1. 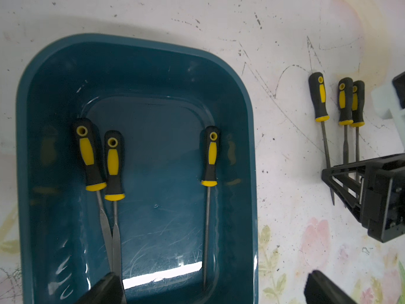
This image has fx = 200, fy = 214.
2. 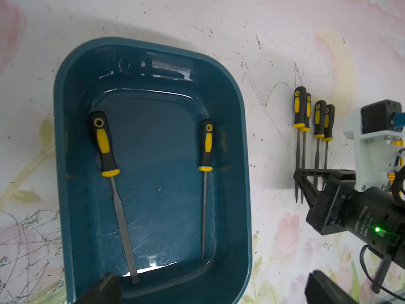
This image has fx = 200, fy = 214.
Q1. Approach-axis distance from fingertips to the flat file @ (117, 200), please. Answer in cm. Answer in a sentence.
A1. The flat file @ (117, 200) is 11.4 cm ahead.

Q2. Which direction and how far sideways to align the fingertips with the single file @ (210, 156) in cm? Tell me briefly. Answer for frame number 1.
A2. For the single file @ (210, 156): 0.3 cm left.

